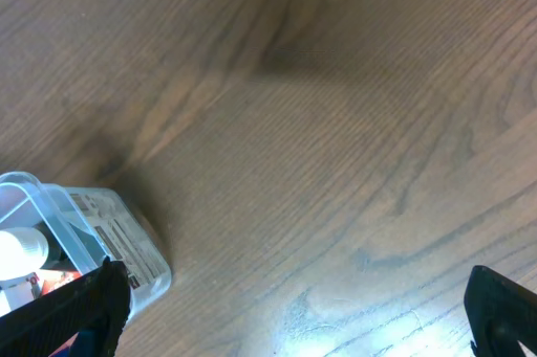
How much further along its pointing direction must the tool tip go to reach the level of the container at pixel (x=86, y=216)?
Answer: 13.3cm.
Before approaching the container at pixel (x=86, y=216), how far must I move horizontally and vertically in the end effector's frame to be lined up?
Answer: Left 15.2cm, down 6.2cm.
